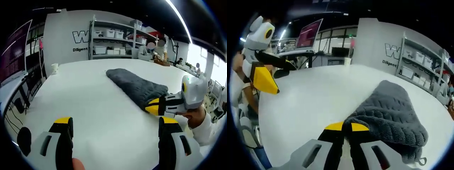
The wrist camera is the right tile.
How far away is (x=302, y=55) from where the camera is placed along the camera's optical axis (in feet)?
1.24

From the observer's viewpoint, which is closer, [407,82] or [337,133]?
[337,133]

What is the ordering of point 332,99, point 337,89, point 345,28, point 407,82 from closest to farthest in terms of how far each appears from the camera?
point 332,99 < point 337,89 < point 407,82 < point 345,28

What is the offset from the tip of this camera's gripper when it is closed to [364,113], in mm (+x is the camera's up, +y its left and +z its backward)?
(9, -24, -1)

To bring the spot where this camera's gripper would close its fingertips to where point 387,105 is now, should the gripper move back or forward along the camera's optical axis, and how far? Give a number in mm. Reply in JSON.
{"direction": "forward", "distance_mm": 26}

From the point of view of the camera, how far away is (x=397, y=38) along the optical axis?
64.14 inches

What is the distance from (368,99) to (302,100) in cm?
17.0

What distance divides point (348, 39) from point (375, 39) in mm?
1540

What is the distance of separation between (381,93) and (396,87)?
142mm

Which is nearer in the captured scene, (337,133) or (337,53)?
(337,133)

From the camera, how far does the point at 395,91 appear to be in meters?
0.24

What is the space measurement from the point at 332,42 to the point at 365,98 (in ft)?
14.12

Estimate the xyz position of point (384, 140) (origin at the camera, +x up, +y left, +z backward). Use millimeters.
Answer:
(-79, -60, -80)

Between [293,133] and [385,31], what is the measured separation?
3.07 meters

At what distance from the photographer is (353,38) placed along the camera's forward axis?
232.7cm

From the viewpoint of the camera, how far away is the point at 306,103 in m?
0.17

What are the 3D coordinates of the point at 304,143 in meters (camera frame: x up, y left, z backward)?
(-0.087, 0.064, -0.083)

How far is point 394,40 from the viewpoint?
5.698 feet

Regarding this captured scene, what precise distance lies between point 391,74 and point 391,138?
2.66 m

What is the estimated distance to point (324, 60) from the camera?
200.4cm

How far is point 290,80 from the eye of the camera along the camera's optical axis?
0.905 ft

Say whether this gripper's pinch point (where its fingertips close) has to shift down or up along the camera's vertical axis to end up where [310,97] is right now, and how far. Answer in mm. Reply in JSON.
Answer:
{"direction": "up", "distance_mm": 28}

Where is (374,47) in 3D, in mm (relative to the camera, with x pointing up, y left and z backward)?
(1441, -1036, -2235)

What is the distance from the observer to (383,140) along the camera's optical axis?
81 mm

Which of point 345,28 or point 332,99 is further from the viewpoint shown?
point 345,28

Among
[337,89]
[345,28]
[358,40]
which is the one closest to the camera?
[337,89]

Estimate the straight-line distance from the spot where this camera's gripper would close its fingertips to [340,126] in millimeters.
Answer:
41
